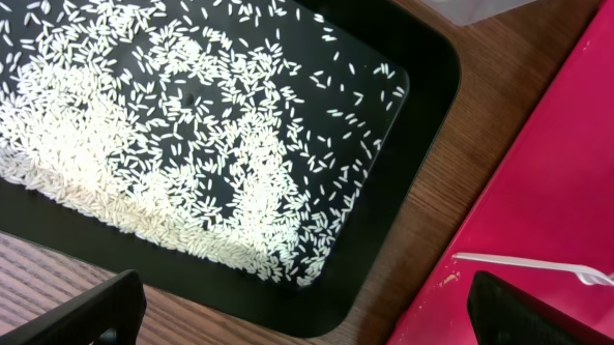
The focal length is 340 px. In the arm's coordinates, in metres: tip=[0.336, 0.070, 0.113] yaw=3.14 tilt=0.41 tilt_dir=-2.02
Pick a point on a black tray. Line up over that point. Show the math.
Black tray: at (304, 312)
Where the gripper would land: (272, 205)
Offset right in the image ≈ 0.019 m
Offset up in the image ≈ -0.065 m
Image right, in the arm's axes = (cos(yaw), sin(yaw)) = (cos(3.14), sin(3.14)) = (-1.000, 0.002)
Image up, in the arm's axes = (-sin(yaw), cos(yaw)) = (-0.002, -1.000)
Move = offset right × image right + offset up × image up = 0.019 × (-1.000, 0.002) + (-0.065) × (-0.002, -1.000) = (-0.019, 0.065) m
Goal = tip + move = (0.336, 0.070) + (-0.019, 0.065) = (0.317, 0.135) m
Length of the move = √((-0.019)² + 0.065²) = 0.068 m
Lined up to begin with (within 0.02 m)? 0.068 ≥ 0.02, so no
